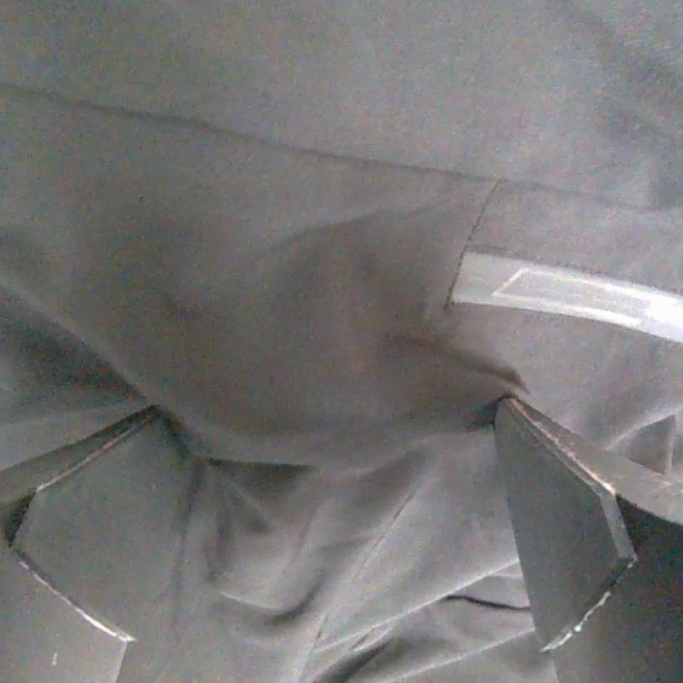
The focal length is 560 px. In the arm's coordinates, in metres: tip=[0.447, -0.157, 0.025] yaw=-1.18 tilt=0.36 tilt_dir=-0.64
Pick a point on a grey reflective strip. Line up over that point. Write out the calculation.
Grey reflective strip: pixel (628, 306)
Going straight down, the gripper lands at: (340, 409)
Gap right in the image: about 0.074 m
Gap up in the image: about 0.025 m
Image right, in the arm's axes = (cos(yaw), sin(yaw)) = (cos(-1.18), sin(-1.18)) = (0.381, -0.925)
Image up, in the arm's axes = (-sin(yaw), cos(yaw)) = (0.925, 0.381)
Move = gap right * image right + gap up * image up = 0.074 * (0.381, -0.925) + 0.025 * (0.925, 0.381) = (0.051, -0.059) m
Goal = tip + move = (0.447, -0.157) + (0.051, -0.059) = (0.498, -0.216) m
Length of the move = sqrt(0.051^2 + (-0.059)^2) = 0.078 m
Lined up before the move (within 0.02 m)? 0.078 >= 0.02, so no
